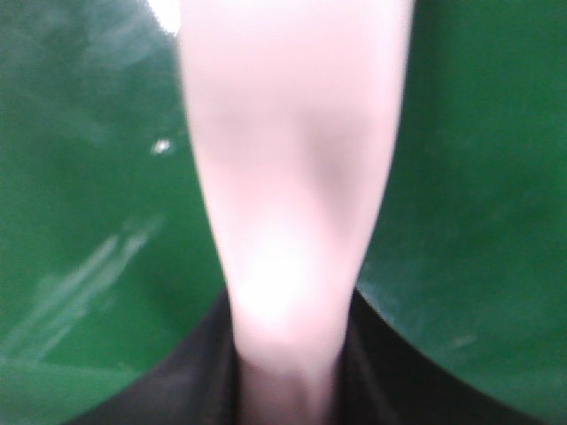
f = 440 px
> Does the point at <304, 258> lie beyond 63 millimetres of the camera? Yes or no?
Yes
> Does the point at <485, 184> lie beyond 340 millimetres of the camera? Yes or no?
No
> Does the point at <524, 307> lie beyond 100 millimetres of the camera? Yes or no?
Yes
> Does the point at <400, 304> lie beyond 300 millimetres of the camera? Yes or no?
No
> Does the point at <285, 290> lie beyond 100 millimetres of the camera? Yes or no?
No
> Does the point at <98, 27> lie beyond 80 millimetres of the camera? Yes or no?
Yes
